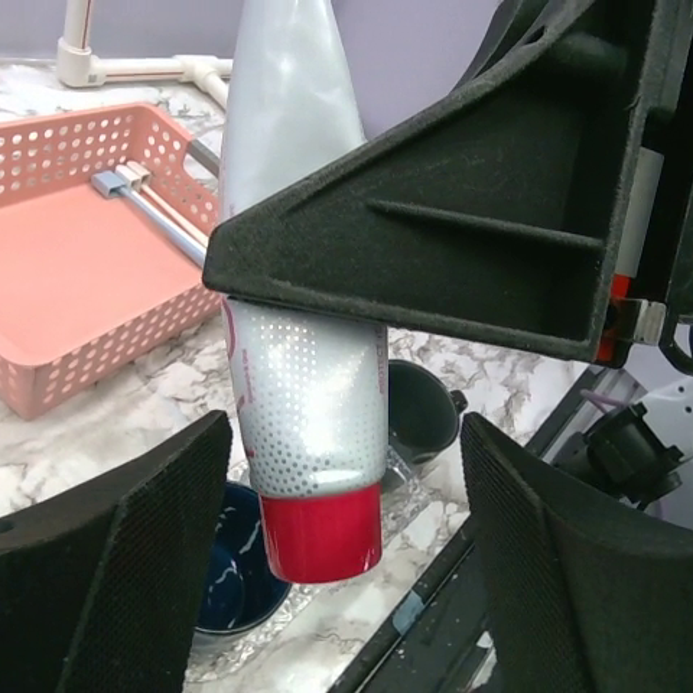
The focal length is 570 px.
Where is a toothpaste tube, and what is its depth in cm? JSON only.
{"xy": [309, 374], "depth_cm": 12.1}
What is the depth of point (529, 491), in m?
0.091
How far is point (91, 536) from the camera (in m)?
0.075
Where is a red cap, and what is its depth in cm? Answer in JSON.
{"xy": [322, 540], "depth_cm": 12.2}
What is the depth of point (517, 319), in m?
0.126
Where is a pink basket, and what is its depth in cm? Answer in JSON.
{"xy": [39, 277], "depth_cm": 47.7}
